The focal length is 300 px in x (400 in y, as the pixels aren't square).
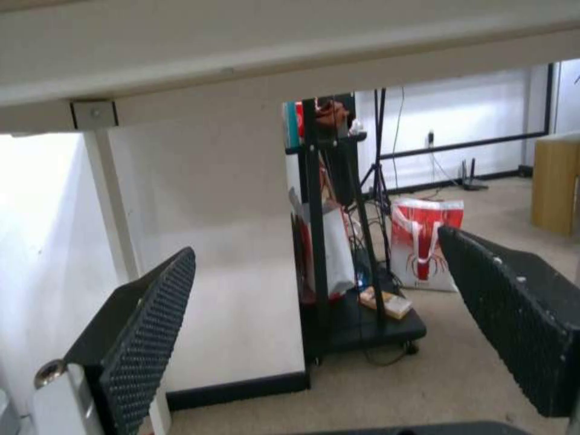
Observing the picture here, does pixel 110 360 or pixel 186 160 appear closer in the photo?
pixel 110 360

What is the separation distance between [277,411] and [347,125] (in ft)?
2.349

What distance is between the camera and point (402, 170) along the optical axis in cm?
296.3

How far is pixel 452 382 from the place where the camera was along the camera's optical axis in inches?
35.13

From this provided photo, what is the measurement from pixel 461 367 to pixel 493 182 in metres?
2.494

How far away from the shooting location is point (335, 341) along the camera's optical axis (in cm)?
99.5

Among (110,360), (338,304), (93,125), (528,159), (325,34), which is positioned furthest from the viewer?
(528,159)

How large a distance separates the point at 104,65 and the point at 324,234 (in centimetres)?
90.7

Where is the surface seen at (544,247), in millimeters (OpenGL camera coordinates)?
(1366, -94, -1591)

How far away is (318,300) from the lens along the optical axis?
1.030m

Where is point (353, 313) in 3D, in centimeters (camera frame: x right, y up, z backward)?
(23.2, -25.4, -111.1)

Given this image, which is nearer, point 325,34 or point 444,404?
point 325,34

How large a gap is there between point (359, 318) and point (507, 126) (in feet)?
9.231

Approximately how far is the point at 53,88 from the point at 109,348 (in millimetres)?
244

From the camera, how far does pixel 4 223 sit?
0.811 meters

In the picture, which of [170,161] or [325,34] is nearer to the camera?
[325,34]

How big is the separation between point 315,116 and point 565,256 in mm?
1470

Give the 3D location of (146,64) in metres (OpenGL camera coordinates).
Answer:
(-0.110, 0.090, -0.222)

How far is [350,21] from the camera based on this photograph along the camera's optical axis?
216 millimetres

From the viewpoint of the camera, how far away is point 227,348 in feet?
2.994

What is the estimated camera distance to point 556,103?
99.57 inches

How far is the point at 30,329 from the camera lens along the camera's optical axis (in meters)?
0.881

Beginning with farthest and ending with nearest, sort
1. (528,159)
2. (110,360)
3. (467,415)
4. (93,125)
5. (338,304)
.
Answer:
(528,159) → (338,304) → (467,415) → (93,125) → (110,360)
